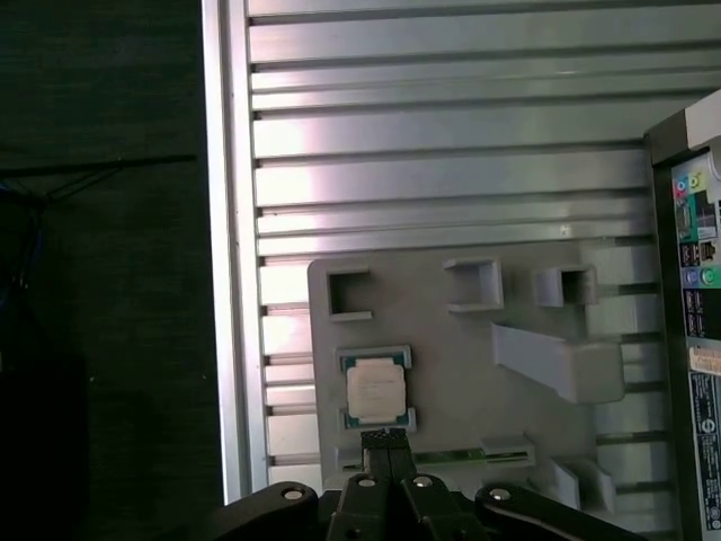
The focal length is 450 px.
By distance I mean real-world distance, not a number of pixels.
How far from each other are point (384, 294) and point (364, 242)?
4.5 cm

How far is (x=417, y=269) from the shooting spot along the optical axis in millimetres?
354

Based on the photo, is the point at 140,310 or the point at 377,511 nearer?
the point at 377,511

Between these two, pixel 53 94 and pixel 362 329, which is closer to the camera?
pixel 362 329

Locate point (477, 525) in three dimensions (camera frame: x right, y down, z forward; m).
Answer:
(0.024, 0.051, 0.091)

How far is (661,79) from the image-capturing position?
367 millimetres

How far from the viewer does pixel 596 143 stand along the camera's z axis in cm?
36.6

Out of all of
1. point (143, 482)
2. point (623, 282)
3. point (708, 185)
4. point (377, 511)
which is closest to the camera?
point (377, 511)

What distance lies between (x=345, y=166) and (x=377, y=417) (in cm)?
19.9

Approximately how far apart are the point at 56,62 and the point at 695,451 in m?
1.597

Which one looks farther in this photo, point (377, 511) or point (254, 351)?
point (254, 351)

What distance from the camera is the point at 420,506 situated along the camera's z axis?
0.328ft

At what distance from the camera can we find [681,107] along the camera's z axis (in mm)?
366

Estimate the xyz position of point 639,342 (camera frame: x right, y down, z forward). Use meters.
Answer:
(0.228, 0.054, 0.359)

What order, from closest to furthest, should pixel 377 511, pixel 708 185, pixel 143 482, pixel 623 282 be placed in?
pixel 377 511 < pixel 708 185 < pixel 623 282 < pixel 143 482

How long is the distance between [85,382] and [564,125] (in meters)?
1.282

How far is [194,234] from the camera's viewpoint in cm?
120.2

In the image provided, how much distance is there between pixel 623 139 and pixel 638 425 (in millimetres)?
234

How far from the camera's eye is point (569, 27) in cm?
36.8

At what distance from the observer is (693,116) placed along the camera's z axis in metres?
0.303

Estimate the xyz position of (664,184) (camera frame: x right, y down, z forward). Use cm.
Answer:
(23.9, -7.1, 34.5)

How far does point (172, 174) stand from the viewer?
1.211m

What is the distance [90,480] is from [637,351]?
4.351ft
